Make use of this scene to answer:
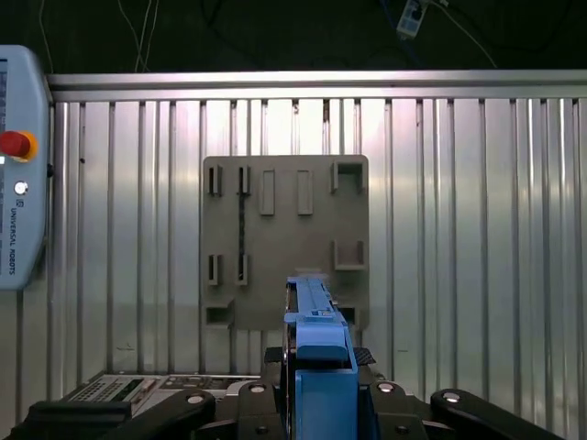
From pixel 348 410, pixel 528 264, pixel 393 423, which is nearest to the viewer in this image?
pixel 393 423

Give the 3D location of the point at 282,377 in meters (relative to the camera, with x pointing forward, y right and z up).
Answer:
(0.129, -0.003, -0.055)

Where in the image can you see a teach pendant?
[18,183]

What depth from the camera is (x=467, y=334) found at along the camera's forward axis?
1.502ft

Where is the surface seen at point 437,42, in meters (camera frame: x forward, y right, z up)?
(1.297, 0.527, 0.653)

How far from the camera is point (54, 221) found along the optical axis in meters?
0.471

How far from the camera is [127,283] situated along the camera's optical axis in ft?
1.536

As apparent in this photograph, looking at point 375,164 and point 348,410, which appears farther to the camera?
point 375,164

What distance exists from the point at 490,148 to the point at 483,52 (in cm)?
107.3

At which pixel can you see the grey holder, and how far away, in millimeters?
(285, 242), 457 millimeters

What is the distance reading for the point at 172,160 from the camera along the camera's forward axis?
1.559ft

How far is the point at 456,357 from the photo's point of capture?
45.7 centimetres

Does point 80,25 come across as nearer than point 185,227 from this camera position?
No

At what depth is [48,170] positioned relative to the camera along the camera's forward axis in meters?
0.449

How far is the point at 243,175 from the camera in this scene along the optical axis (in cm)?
43.6

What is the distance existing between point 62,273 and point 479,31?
148.5 cm

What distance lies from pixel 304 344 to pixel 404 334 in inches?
14.73

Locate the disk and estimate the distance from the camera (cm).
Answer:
[318, 344], 12.5 cm

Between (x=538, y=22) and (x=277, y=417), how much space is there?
1686 mm

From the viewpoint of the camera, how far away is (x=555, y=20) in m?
1.294
